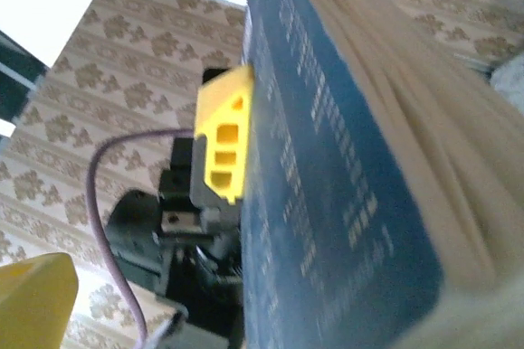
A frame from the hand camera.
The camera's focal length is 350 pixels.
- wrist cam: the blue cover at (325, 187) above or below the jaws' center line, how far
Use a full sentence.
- Viewed through the wrist-mounted camera, the blue cover at (325, 187) is displaced vertically from the gripper's boresight by 1.1 in up.
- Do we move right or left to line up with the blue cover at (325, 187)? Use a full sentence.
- The side of the gripper that the blue cover at (325, 187) is on is the right.
